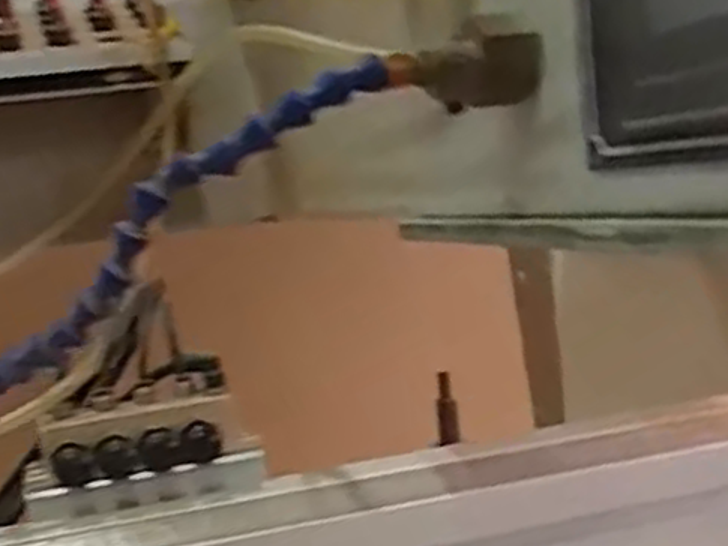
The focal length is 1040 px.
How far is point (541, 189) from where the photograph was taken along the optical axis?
0.435m

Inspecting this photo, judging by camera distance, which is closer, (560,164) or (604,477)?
(560,164)

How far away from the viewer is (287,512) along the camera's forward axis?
1.885 feet

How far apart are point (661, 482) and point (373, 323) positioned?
1.236 ft

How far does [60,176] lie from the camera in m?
0.866

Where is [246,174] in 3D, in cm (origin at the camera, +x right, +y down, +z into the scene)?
(-9.4, -7.9, 83.2)

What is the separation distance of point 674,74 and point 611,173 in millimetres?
66

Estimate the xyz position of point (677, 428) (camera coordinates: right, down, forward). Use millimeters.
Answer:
(189, 94, 648)

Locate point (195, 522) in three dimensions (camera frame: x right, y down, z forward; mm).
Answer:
(-93, 138, 563)

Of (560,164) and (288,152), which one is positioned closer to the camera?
(560,164)

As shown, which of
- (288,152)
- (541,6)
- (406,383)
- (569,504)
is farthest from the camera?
(406,383)

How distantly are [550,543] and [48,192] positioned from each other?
51.5 cm

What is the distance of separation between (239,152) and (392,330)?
1.907ft

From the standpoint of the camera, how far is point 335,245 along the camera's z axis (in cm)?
90.9

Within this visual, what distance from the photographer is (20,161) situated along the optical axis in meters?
0.848

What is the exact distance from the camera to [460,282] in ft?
3.097

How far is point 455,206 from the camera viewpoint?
52.7 centimetres

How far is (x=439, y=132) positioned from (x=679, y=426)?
0.253 metres

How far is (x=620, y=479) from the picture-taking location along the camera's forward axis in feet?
2.067

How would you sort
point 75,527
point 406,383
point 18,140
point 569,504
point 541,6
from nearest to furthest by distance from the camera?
point 541,6
point 75,527
point 569,504
point 18,140
point 406,383

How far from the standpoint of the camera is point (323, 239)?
2.965ft

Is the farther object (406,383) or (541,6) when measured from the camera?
(406,383)

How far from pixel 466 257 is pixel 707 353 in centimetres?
25.8
